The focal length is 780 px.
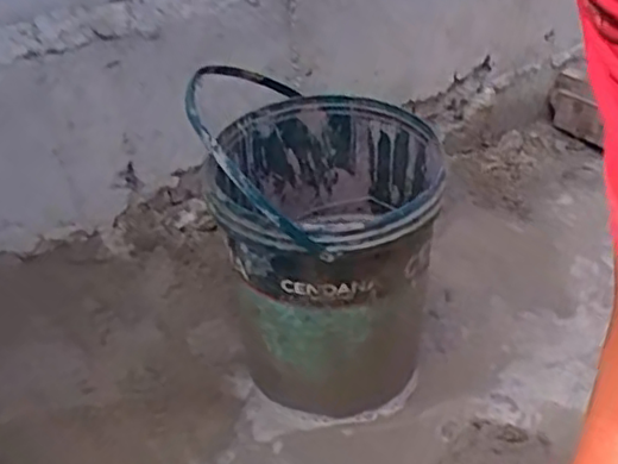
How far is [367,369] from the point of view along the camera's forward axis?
1086mm

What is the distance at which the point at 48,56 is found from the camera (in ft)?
4.051

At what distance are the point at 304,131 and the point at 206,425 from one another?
45.4 cm

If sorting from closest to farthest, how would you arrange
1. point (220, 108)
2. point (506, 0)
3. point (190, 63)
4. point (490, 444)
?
point (490, 444), point (220, 108), point (190, 63), point (506, 0)

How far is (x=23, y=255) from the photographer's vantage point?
4.153 ft

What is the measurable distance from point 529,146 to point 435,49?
0.322m

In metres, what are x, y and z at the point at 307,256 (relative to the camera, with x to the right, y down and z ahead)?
(-0.002, 0.029, 0.921)

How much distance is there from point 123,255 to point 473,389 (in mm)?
631

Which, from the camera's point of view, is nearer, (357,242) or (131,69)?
(357,242)

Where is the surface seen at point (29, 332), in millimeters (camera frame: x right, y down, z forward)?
(-441, 158, 1227)

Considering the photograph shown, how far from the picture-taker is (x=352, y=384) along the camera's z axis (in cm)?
109.8

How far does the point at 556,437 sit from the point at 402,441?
20.7cm

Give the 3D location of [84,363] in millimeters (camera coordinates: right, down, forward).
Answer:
(-344, 202, 1196)

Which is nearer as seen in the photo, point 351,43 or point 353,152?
point 353,152

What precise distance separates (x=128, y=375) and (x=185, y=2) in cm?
60.0

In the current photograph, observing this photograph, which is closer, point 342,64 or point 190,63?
point 190,63

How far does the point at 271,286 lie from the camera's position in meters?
0.976

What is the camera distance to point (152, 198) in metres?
1.374

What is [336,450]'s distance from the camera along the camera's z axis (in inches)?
41.91

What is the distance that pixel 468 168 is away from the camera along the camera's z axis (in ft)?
5.400

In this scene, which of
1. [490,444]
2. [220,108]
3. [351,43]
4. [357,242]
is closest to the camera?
[357,242]

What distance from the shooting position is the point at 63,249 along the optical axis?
4.270 ft

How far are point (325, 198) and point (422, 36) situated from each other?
0.478 metres
